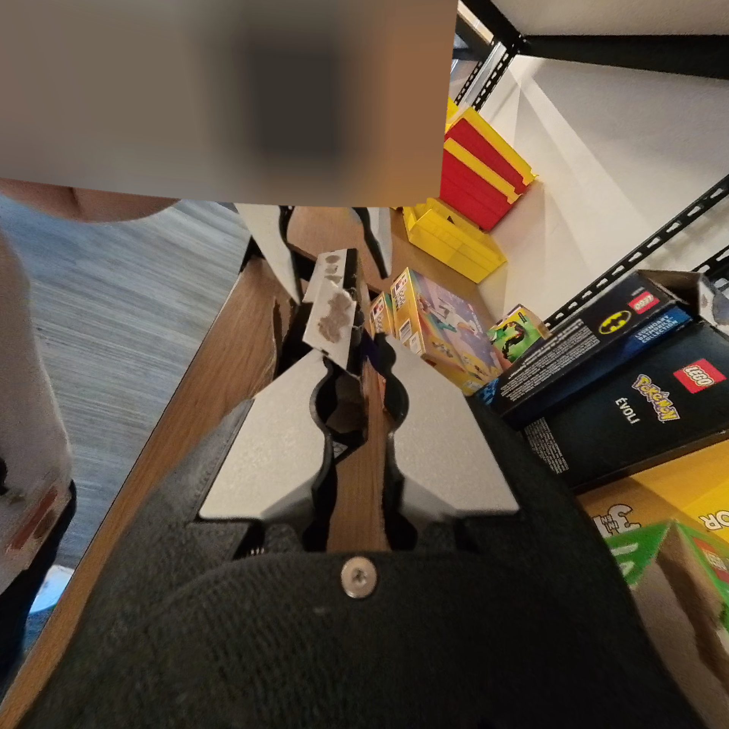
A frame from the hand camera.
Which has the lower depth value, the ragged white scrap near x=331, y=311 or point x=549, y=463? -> ragged white scrap near x=331, y=311
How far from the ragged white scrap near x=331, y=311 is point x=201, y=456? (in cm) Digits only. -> 8.0
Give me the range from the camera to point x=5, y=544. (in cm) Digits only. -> 27.9
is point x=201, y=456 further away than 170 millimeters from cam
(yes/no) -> no
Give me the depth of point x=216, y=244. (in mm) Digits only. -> 2302
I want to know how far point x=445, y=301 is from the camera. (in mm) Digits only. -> 452
